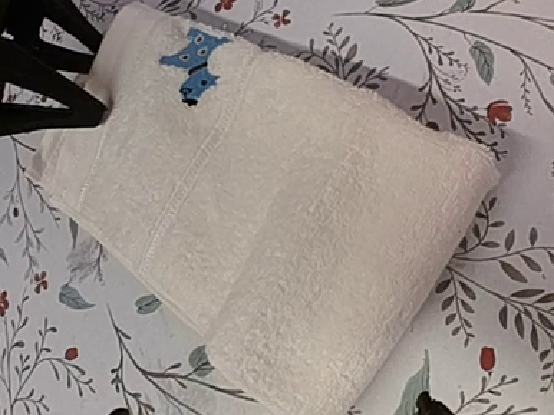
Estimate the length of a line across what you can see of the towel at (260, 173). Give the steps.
Actual span ~ 12.9 cm
Endpoints: (174, 311), (325, 72)
Apparent span = sqrt((325 - 174)**2 + (311 - 72)**2) = 283 px
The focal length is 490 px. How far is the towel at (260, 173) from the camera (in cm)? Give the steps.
Depth = focal length * actual span / apparent span = 490 * 12.9 / 283 = 22.3 cm
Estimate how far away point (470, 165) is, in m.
0.17
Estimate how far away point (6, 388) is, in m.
0.27
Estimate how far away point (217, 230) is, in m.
0.22
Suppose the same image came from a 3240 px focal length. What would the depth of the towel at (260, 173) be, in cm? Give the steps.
Depth = focal length * actual span / apparent span = 3240 * 12.9 / 283 = 147.7 cm
